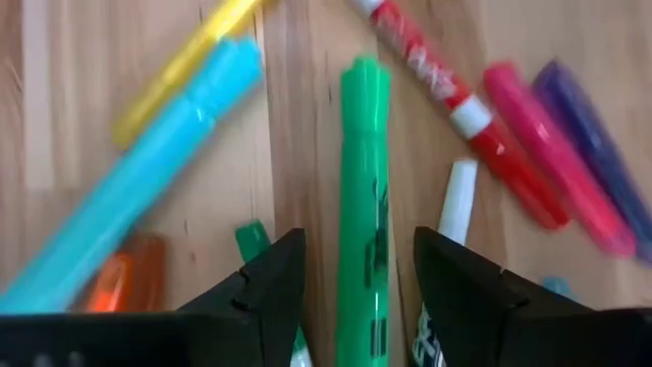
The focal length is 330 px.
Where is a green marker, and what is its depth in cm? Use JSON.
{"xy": [363, 281], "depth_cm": 10.6}
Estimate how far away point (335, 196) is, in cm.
12.2
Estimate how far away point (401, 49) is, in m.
0.124
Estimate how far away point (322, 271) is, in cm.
12.0
